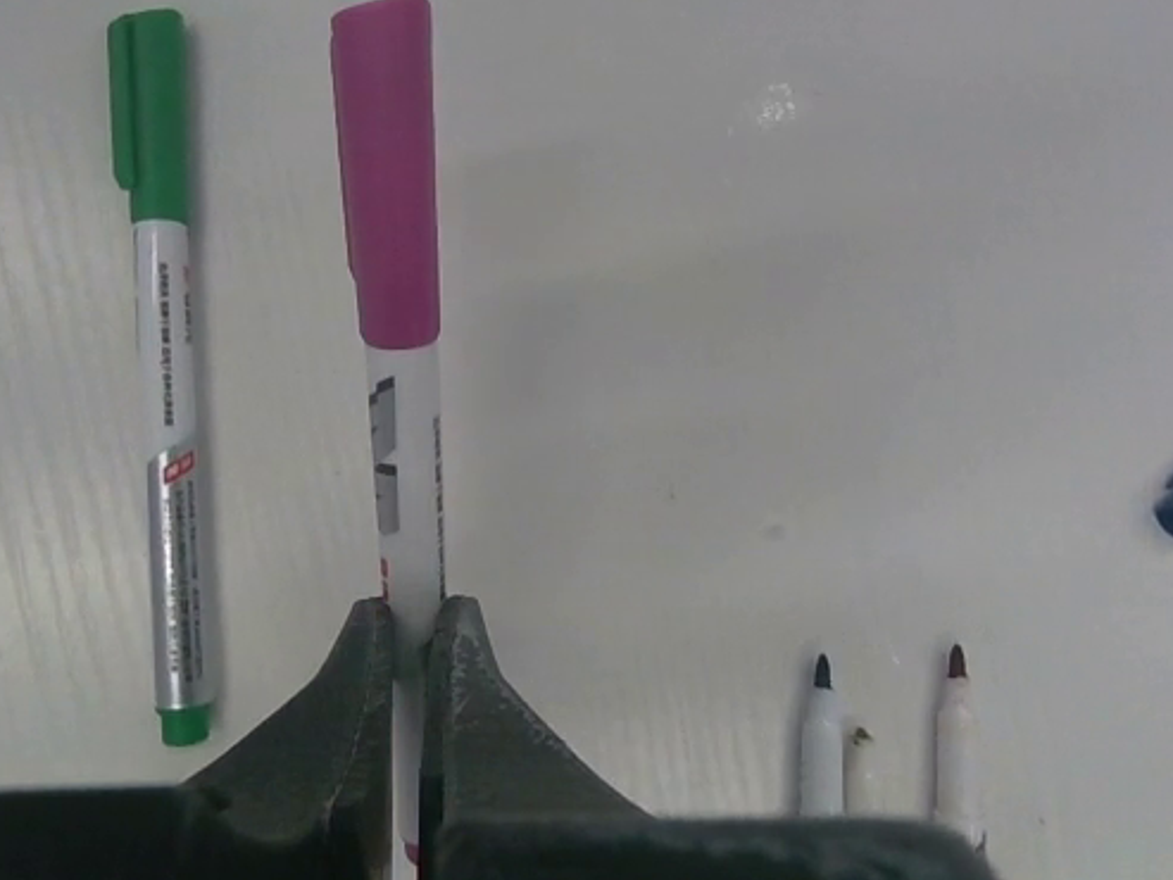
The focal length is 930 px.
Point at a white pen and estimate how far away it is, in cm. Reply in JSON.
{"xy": [955, 800], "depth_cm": 19.8}
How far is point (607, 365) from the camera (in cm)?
19.4
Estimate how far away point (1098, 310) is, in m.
0.209
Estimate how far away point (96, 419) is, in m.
0.180
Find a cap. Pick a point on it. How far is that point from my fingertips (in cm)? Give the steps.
Where the fingertips would meet: at (422, 618), depth: about 14.8 cm
Cap: at (146, 44), depth: about 17.3 cm
Ahead = object depth - fingertip depth = 17.3 - 14.8 = 2.5 cm
Right of the fingertips: about -5.3 cm
Down from the fingertips: about -10.4 cm
Total distance = sqrt(ahead^2 + right^2 + down^2) = sqrt(2.5^2 + (-5.3)^2 + (-10.4)^2) = 11.9 cm
